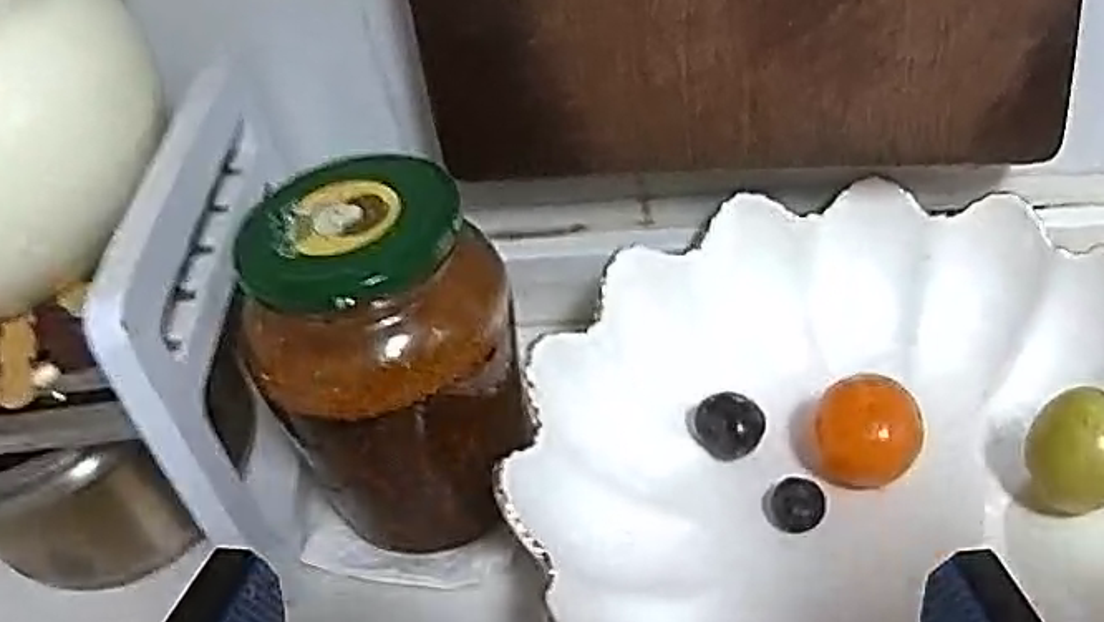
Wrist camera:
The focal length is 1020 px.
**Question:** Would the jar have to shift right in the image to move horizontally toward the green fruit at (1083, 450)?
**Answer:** Yes.

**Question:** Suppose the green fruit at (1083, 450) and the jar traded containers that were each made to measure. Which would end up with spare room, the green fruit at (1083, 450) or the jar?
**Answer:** The green fruit.

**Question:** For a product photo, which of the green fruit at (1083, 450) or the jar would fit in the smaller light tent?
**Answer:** The green fruit.

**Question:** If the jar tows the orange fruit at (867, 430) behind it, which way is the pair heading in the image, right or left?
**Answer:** Left.

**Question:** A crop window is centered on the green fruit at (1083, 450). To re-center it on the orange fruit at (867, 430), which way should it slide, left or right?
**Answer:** Left.

